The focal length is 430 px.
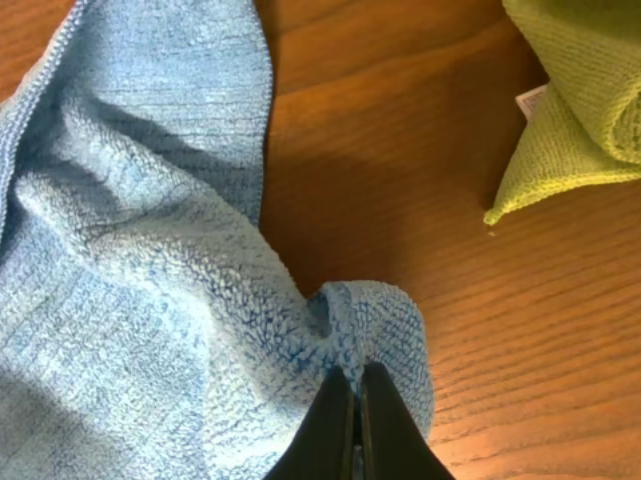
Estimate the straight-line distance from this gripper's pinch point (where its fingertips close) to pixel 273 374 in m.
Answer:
0.034

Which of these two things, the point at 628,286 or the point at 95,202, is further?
the point at 95,202

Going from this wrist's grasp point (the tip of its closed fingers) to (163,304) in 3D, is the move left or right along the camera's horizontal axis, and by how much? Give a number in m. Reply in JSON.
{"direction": "left", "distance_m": 0.071}

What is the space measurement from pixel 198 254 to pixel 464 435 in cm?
13.1

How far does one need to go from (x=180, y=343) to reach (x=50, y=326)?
0.217ft

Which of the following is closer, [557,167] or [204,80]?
[557,167]

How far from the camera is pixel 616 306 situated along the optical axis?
0.167 m

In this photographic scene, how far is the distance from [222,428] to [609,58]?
0.601ft

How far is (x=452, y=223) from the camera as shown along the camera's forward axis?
7.14 inches

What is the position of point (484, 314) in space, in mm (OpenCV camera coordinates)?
(69, 31, 178)

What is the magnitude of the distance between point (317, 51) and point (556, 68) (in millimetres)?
100

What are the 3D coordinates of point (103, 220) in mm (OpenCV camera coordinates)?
(-91, -8, 189)

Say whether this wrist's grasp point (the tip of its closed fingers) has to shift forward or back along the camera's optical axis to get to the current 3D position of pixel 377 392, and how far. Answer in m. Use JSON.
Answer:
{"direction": "back", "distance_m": 0.018}

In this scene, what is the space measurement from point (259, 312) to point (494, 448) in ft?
0.393

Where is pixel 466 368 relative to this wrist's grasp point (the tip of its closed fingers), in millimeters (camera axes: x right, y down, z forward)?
(55, 20, 84)

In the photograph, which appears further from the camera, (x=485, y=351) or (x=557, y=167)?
(x=485, y=351)

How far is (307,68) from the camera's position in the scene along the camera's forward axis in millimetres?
196

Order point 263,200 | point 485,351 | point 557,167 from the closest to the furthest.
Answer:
1. point 557,167
2. point 485,351
3. point 263,200

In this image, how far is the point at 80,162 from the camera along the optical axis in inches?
7.90

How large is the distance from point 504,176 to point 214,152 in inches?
4.93

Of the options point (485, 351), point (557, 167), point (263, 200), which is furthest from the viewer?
point (263, 200)

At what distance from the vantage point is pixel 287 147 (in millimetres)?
196

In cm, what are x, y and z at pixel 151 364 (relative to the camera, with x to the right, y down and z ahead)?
(-7.2, 5.4, 19.1)

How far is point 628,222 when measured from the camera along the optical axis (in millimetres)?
167

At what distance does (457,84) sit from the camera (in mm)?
183

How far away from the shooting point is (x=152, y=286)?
0.570ft

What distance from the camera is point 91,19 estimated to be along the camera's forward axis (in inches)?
7.61
